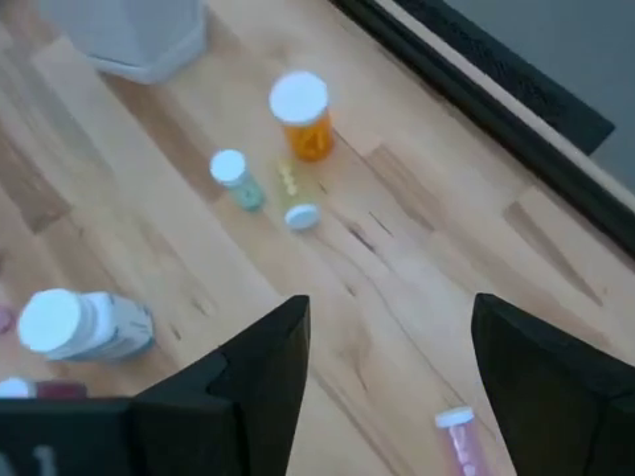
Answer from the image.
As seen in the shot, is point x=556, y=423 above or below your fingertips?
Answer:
below
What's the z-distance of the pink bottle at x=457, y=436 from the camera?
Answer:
approximately 30.2 centimetres
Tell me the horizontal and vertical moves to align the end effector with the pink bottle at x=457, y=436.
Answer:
right 6.2 centimetres; down 17.9 centimetres
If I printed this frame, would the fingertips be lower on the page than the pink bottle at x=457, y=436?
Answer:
no
